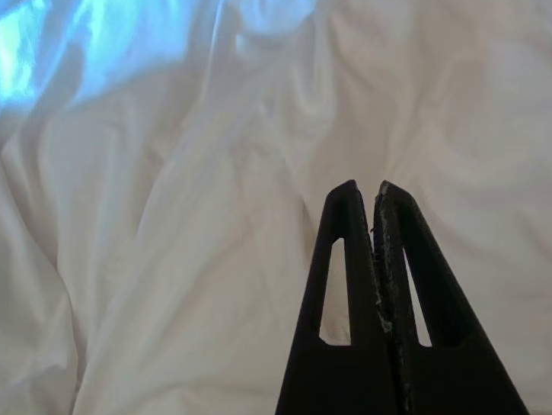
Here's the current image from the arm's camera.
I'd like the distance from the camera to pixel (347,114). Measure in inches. 16.5 inches
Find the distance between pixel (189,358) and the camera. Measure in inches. 15.7 inches
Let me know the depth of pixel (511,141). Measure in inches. 14.6 inches
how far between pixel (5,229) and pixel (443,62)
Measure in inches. 18.8 inches
